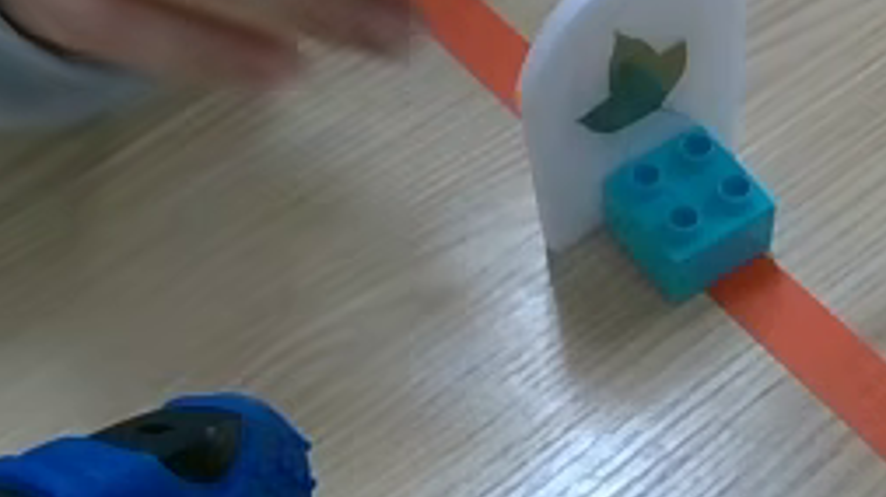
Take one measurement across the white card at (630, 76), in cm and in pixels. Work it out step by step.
Physical size ≈ 6.4 cm
Edges: (527, 140), (745, 6)
Size in the image = √((745 - 527)² + (140 - 6)²) = 256 px
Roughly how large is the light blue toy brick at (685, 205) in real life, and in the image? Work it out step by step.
Physical size ≈ 3.7 cm
Edges: (653, 151), (726, 274)
Size in the image = √((726 - 653)² + (274 - 151)²) = 143 px
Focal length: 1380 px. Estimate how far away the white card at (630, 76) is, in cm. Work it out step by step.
Distance from the camera = focal length · physical size / size in the image = 1380 · 6.4 / 256 = 34.5 cm
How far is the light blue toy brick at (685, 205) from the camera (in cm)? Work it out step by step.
Distance from the camera = focal length · physical size / size in the image = 1380 · 3.7 / 143 = 35.7 cm
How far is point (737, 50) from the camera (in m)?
0.344
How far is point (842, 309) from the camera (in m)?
0.354
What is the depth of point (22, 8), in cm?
29.5
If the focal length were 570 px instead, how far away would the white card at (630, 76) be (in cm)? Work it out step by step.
Distance from the camera = focal length · physical size / size in the image = 570 · 6.4 / 256 = 14.2 cm
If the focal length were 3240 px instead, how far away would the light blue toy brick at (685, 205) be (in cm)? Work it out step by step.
Distance from the camera = focal length · physical size / size in the image = 3240 · 3.7 / 143 = 83.8 cm
